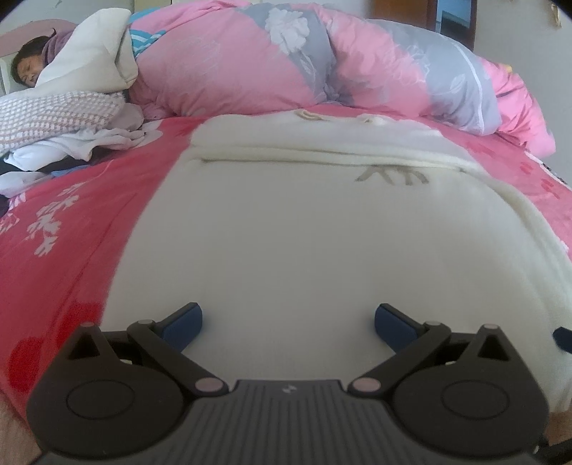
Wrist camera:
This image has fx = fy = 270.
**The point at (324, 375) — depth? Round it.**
About 0.12 meters.

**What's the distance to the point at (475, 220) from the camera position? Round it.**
About 0.22 meters.

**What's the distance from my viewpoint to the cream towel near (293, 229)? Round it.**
About 0.21 meters.

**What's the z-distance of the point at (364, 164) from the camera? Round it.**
About 0.31 meters.

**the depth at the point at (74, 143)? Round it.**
About 0.30 meters.

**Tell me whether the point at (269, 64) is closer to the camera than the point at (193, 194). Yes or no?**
No.

